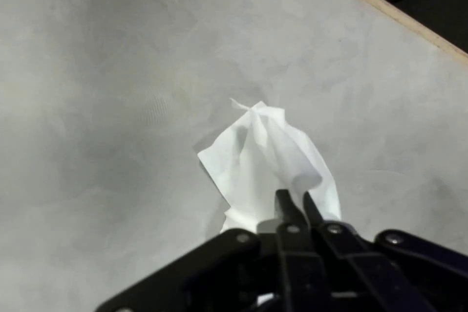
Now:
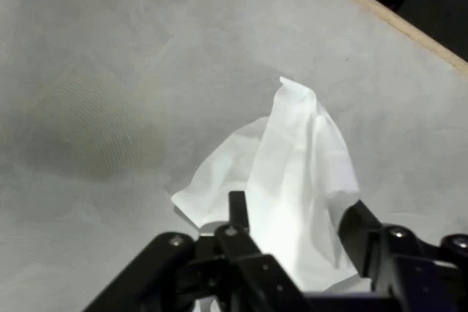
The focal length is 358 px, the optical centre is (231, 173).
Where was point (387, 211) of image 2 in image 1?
[368, 169]
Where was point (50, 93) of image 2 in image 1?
[109, 63]
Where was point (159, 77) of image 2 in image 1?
[188, 53]
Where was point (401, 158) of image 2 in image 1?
[385, 124]
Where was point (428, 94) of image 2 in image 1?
[412, 71]
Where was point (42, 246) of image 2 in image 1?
[103, 174]
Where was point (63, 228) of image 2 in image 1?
[117, 161]
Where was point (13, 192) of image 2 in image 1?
[84, 134]
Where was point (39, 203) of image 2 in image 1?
[101, 143]
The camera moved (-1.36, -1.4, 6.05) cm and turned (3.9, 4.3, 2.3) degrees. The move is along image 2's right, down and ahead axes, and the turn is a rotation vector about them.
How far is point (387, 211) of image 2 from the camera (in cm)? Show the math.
In image 1: (368, 169)
Lens distortion: small
Without the rotation = (368, 169) rotated by (-3.9, -4.3, -2.3) degrees = (338, 188)
Disparity in x = 338 - 387 = -49 px
Pixels from centre = 338 - 231 = 107 px
Depth = (focal length × move right - pixels from centre × move ahead) / disparity = (358 × (-1.36) - 107 × 6.05) / (-49) = (-486.88 - 647.35) / (-49) = -1134.23 / (-49) = 23.1 cm
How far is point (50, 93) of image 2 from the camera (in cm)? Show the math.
In image 1: (109, 63)
Lens distortion: small
Without the rotation = (109, 63) rotated by (-3.9, -4.3, -2.3) degrees = (77, 92)
Disparity in x = 77 - 50 = 27 px
Pixels from centre = 77 - 231 = -154 px
Depth = (focal length × move right - pixels from centre × move ahead) / disparity = (358 × (-1.36) - (-154) × 6.05) / 27 = (-486.88 - (-931.7)) / 27 = 444.82 / 27 = 16.5 cm
